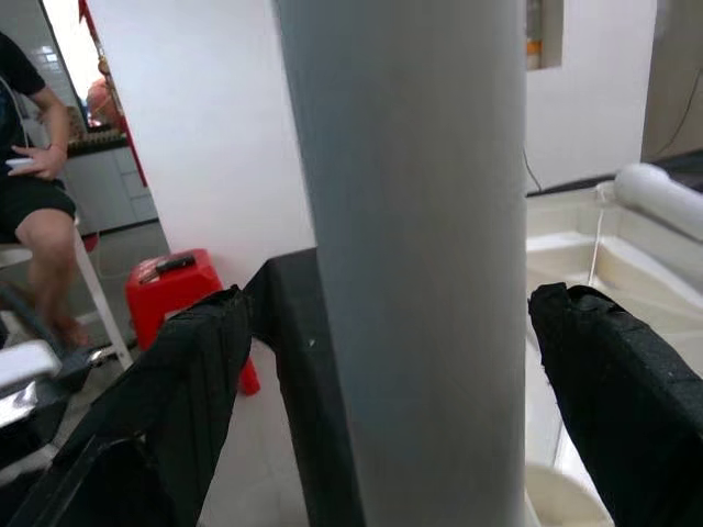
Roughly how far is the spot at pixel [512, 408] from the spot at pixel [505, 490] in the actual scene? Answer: I'd say 19 mm.
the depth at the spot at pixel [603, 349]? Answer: It's about 74 mm away.
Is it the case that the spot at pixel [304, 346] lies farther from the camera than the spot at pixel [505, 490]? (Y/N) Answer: Y
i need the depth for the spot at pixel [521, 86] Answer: Somewhere near 62 mm.
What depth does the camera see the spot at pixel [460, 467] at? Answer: I'd estimate 78 mm.
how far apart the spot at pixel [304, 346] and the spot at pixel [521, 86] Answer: They're about 306 mm apart.
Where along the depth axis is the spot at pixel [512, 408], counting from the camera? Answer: Maybe 75 mm.
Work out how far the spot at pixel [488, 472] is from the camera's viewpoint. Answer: The spot at pixel [488, 472] sits about 79 mm away.
